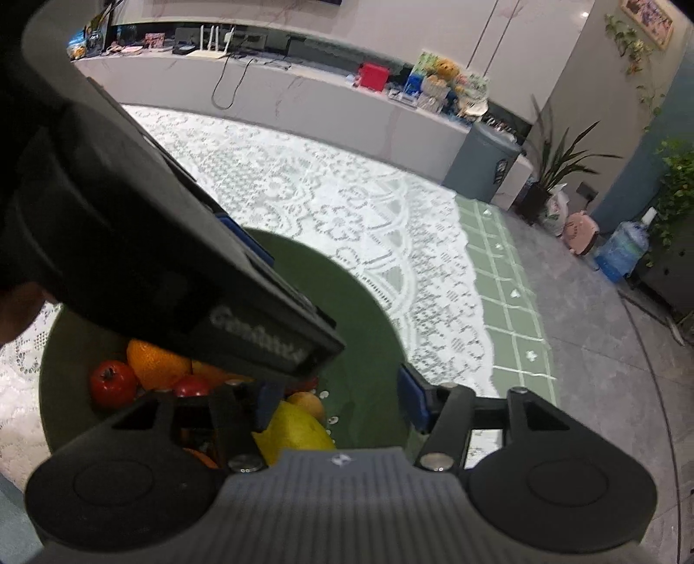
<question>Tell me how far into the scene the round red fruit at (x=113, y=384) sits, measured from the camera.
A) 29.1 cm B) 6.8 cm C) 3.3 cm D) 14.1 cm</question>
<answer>D</answer>
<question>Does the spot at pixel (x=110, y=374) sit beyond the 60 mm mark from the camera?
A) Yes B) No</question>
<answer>A</answer>
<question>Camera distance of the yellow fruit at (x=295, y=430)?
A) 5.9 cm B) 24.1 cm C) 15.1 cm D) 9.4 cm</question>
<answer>C</answer>
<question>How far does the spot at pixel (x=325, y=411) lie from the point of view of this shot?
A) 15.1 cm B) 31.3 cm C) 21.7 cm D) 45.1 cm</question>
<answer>C</answer>
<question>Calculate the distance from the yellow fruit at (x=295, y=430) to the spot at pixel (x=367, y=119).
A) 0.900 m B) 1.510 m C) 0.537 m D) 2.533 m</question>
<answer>B</answer>
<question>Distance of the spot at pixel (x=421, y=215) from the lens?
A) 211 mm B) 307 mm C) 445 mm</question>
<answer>C</answer>
